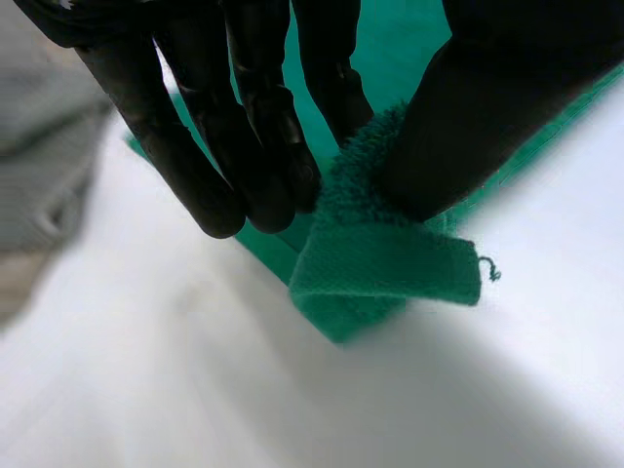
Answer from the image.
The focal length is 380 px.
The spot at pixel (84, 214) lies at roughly 29 cm from the camera.
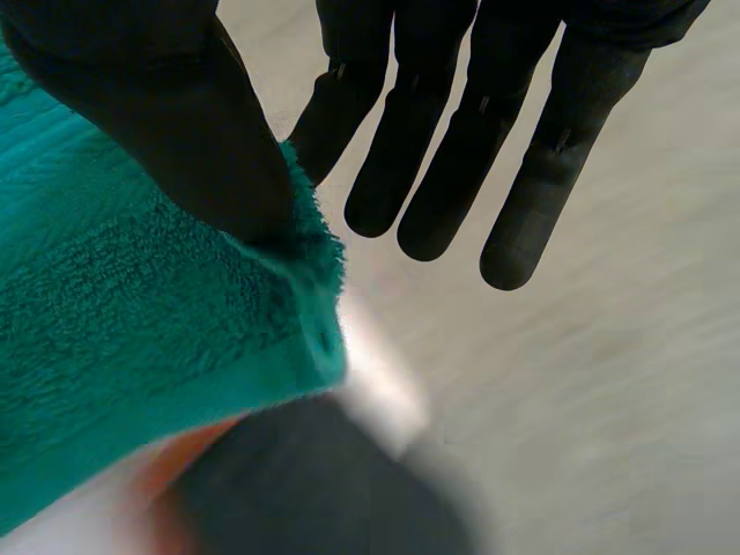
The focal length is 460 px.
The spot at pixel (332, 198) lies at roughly 59 cm from the camera.
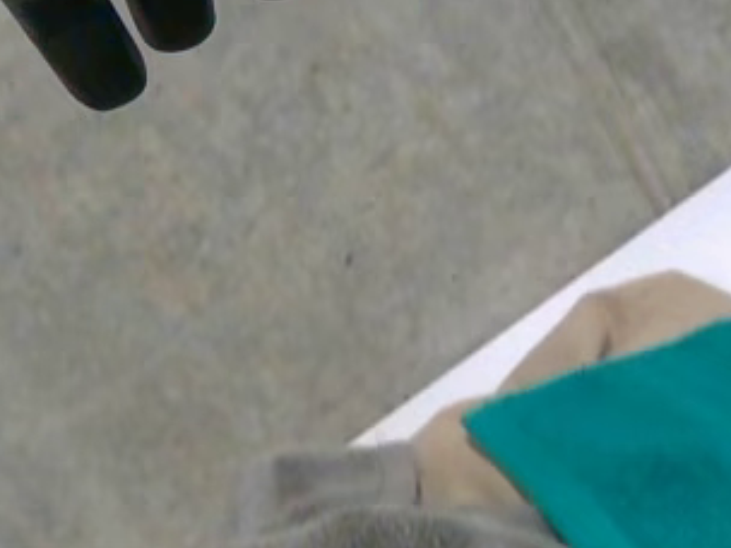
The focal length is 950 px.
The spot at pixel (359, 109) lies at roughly 60 cm from the camera.
